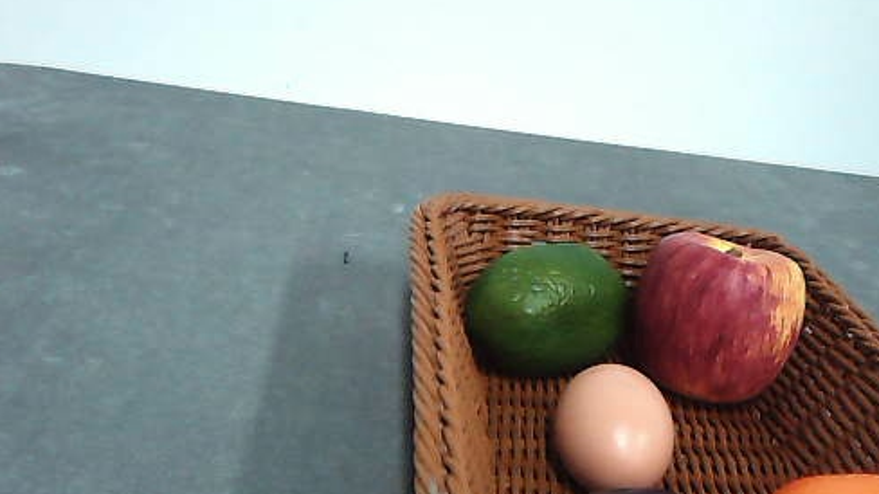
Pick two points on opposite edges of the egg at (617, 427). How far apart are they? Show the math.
True size ≈ 4.4 cm
Endpoints: (552, 427), (674, 427)
Size in pixels = 674 - 552 = 122 px
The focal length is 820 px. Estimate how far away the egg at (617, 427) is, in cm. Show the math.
Depth = focal length × true size / size in pixels = 820 × 4.4 / 122 = 29.6 cm
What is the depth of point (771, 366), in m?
0.345
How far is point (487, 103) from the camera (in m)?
0.714
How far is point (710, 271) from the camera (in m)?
0.339
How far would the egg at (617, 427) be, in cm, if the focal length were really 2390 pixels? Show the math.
Depth = focal length × true size / size in pixels = 2390 × 4.4 / 122 = 86.2 cm
